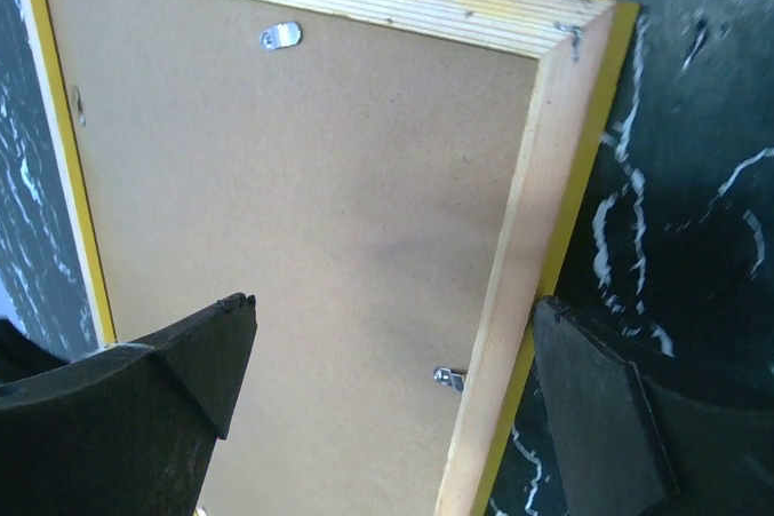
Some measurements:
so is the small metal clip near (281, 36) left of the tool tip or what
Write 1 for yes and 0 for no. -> 1
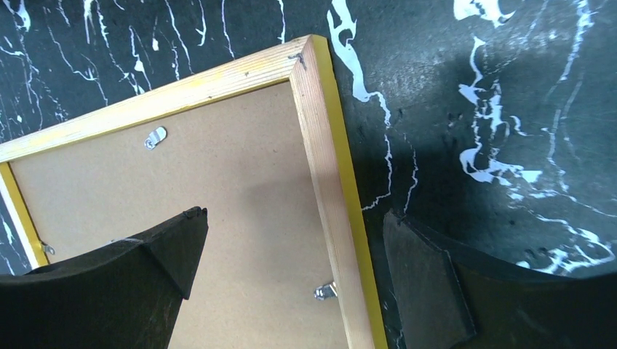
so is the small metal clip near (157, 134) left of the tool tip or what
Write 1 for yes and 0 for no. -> 1
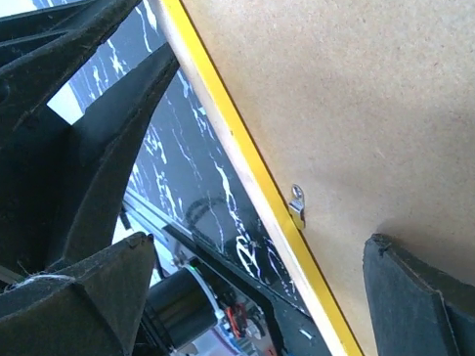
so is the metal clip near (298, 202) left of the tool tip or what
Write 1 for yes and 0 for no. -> 0
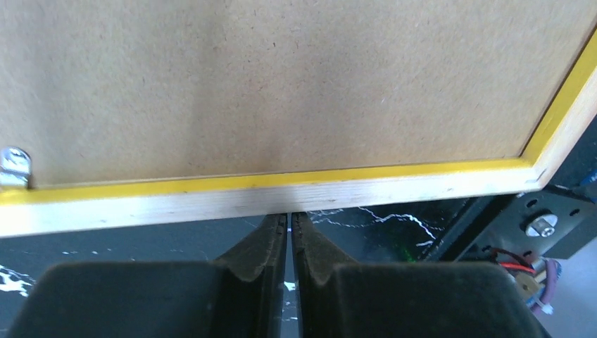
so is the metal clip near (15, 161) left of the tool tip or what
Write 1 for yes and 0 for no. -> 1
